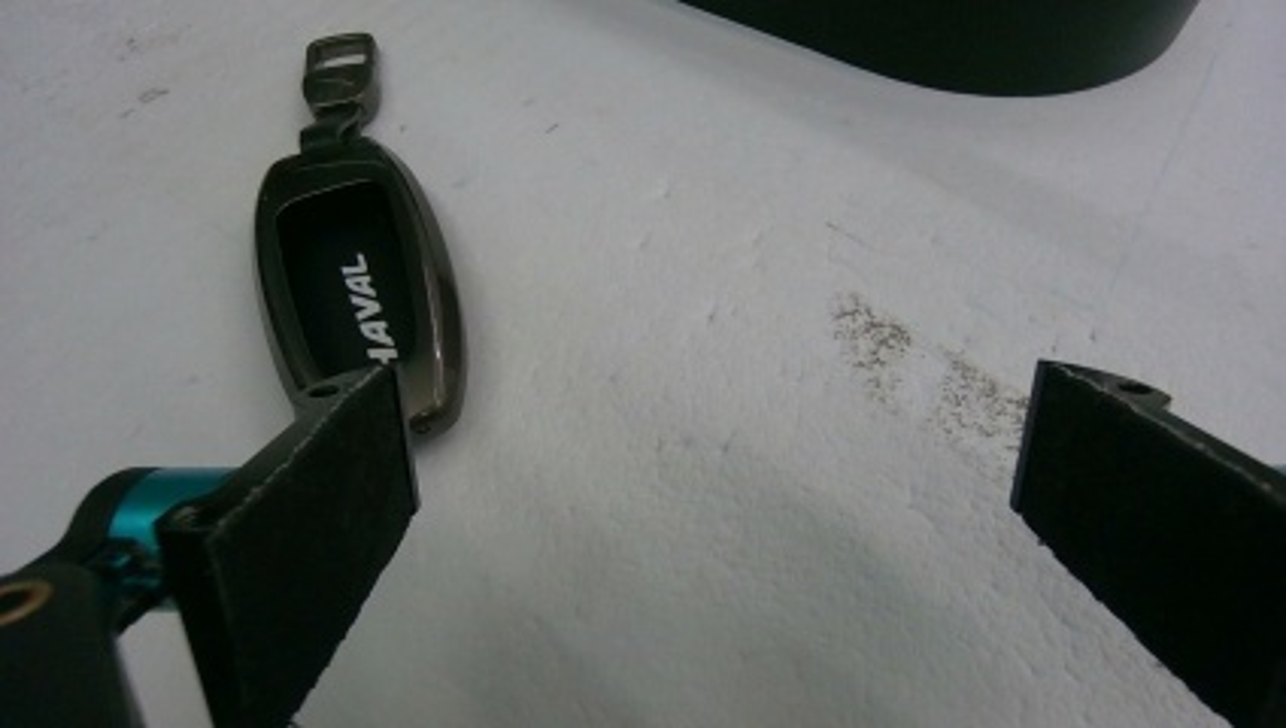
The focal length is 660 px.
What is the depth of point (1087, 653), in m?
0.11
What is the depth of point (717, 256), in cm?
16.4
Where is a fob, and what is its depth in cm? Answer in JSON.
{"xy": [359, 298], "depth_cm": 14.7}
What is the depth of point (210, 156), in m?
0.19
